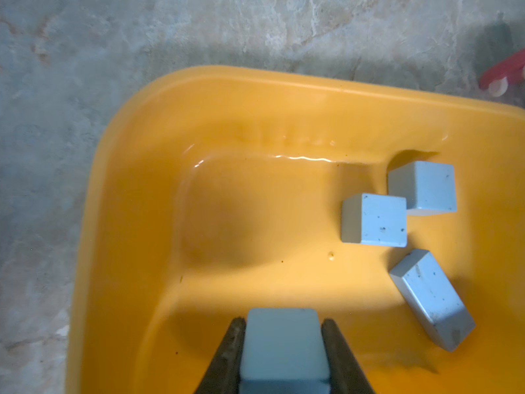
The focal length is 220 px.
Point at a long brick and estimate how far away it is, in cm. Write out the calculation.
Location: (433, 300)
Endpoints: (414, 312), (453, 287)
Span in pixels = √((453 − 414)² + (312 − 287)²) = 46 px
True span ≈ 3.1 cm
Depth = focal length × true span / span in pixels = 220 × 3.1 / 46 = 14.8 cm
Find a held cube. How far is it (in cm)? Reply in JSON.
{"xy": [283, 344], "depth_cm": 8.0}
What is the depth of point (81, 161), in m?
0.147
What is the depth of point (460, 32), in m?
0.203
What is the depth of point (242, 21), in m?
0.174
